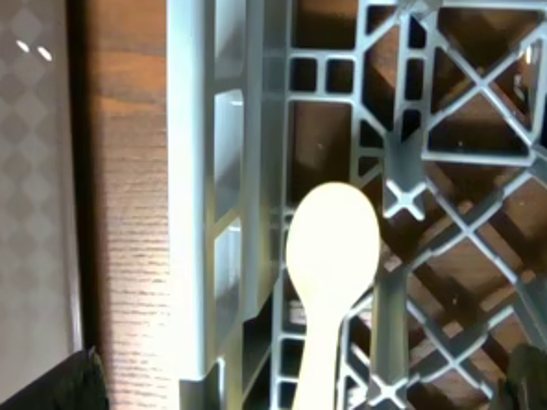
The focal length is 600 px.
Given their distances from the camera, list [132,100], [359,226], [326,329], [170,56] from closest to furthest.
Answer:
[170,56] < [359,226] < [326,329] < [132,100]

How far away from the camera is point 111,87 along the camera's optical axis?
25.4 cm

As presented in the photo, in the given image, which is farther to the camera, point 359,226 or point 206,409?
point 359,226

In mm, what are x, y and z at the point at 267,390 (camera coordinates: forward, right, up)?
(256, -2, -78)

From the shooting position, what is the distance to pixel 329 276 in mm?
217

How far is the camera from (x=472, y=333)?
233 millimetres

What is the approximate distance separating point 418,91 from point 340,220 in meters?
0.058

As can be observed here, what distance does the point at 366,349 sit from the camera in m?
0.261

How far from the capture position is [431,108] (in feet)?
0.722

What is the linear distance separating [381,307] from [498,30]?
11.0 cm

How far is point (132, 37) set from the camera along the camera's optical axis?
0.810 feet

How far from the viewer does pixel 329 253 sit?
21.3 cm

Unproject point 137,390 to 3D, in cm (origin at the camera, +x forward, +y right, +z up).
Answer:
(29.0, -6.4, -8.8)

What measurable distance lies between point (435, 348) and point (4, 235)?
19.8 centimetres

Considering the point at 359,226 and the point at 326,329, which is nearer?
the point at 359,226

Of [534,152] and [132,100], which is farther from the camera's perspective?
[132,100]

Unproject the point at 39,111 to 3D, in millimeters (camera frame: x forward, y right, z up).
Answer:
(262, -101, 41)

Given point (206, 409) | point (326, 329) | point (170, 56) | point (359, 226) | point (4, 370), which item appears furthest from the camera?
point (4, 370)

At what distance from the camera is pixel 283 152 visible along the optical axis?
230 mm

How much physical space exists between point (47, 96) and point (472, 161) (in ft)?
0.585

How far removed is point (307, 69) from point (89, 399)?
0.160 m

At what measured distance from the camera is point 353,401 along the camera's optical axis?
0.842 feet

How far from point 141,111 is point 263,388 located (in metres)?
0.127
